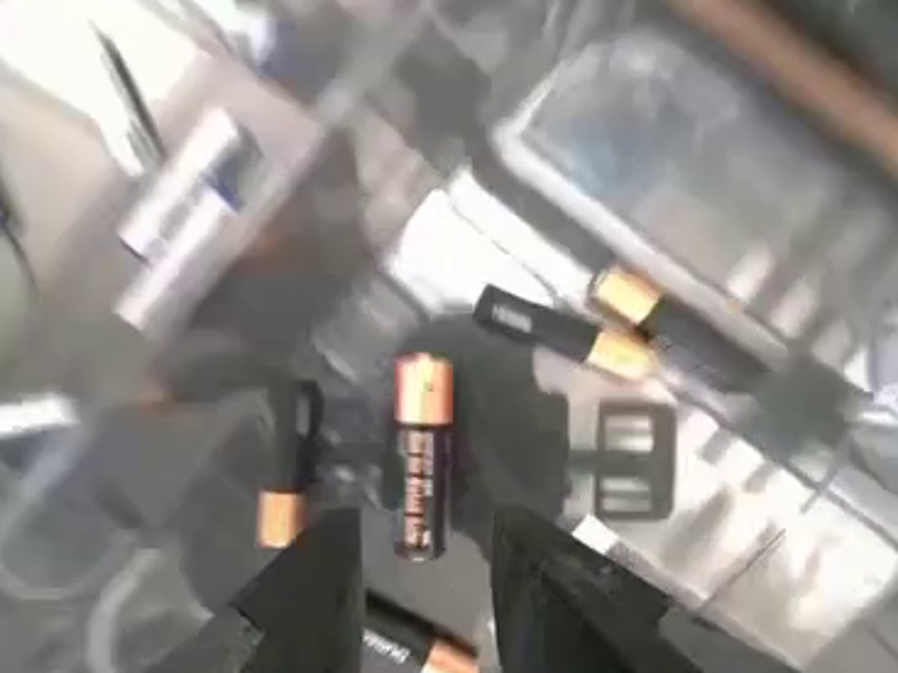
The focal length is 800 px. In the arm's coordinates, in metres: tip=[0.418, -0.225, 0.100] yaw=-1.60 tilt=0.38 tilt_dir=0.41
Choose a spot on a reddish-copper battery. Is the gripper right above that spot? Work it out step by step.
Reddish-copper battery: pixel (424, 375)
Going straight down, the gripper lands at: (442, 478)
Error right in the image ≈ -0.004 m
Error up in the image ≈ 0.025 m
Image right, in the arm's axes = (cos(yaw), sin(yaw)) = (cos(-1.60), sin(-1.60)) = (-0.029, -1.000)
Image up, in the arm's axes = (-sin(yaw), cos(yaw)) = (1.000, -0.029)
Move = error right · image right + error up · image up = -0.004 · (-0.029, -1.000) + 0.025 · (1.000, -0.029) = (0.025, 0.003) m
Goal = tip + move = (0.418, -0.225) + (0.025, 0.003) = (0.443, -0.222) m
Distance to move = √(0.025² + 0.003²) = 0.025 m
Lined up (within 0.02 m)? 0.025 ≥ 0.02, so no
